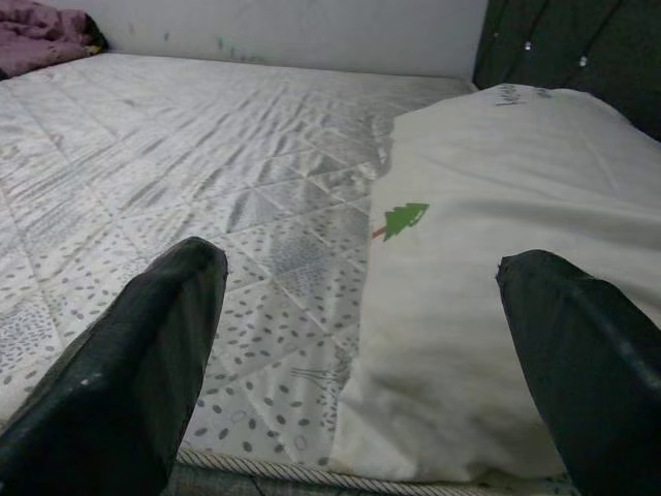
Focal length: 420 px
Query: Next: depth of point x=485, y=163 minus depth of point x=583, y=222. [inches]
Result: ~3.7 in.
Query: Is point x=50, y=277 less than 31 in out from the lens? Return a boolean.
Result: True
Query: Is point x=201, y=96 or is point x=528, y=113 the farther one from the camera?
Result: Point x=201, y=96.
Query: Less than 5 in between the lens and point x=382, y=365? Return a boolean.
Result: False
Query: how far away is point x=485, y=163 from point x=583, y=222
[inches]
Result: ~4.4 in.
